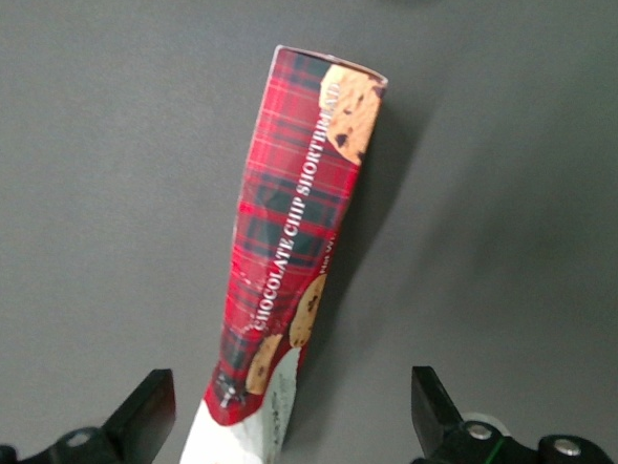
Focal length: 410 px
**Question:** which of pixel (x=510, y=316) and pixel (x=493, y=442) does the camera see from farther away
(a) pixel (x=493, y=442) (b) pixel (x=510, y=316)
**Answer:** b

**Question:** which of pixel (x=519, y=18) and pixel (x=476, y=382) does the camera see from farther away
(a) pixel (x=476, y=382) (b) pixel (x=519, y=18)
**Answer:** a

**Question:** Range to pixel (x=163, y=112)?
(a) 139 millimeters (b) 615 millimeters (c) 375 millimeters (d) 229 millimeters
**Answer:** d

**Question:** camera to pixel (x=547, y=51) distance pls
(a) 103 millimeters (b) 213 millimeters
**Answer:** b

